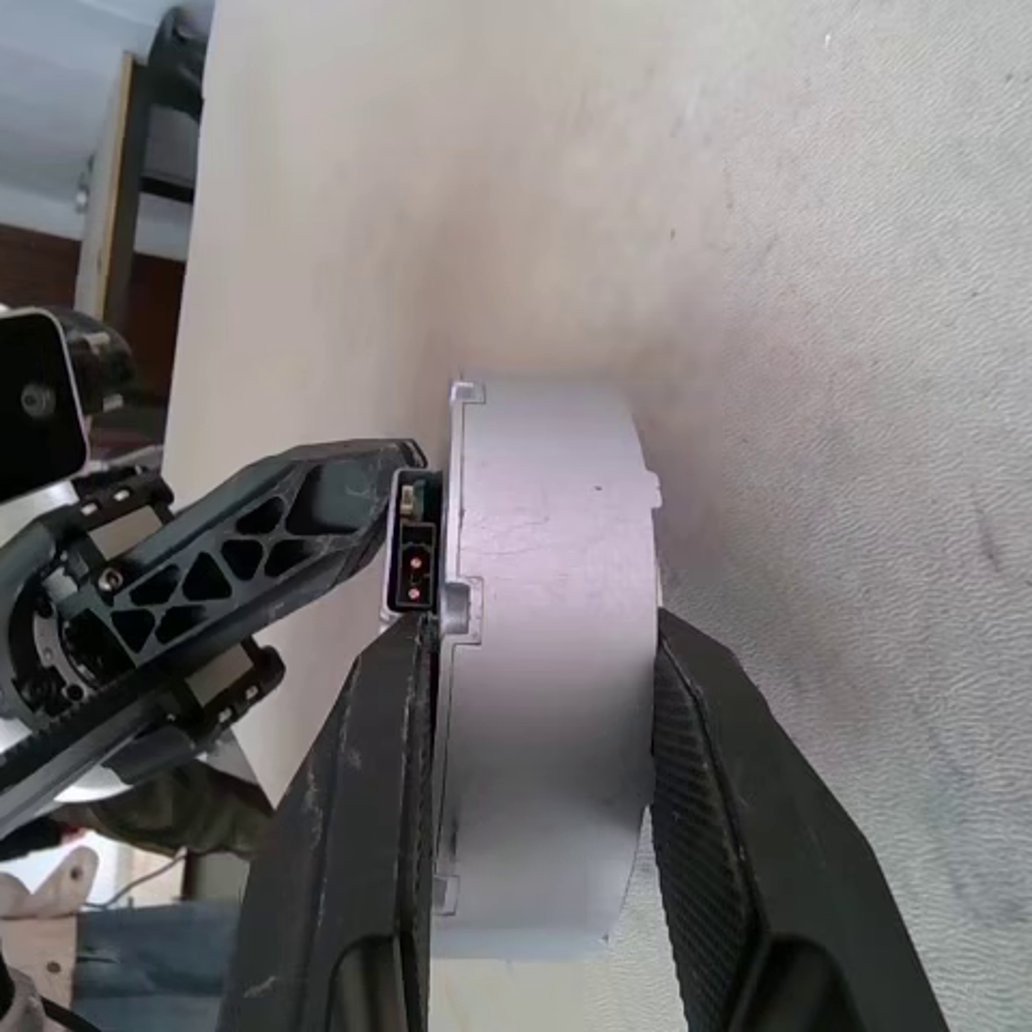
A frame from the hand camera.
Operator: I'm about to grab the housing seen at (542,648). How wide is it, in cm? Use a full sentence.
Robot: A grasp on the housing seen at (542,648) requires a jaw opening of about 2.2 cm.
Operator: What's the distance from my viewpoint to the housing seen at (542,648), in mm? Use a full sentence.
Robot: The distance from the camera to the housing seen at (542,648) is 88 mm.
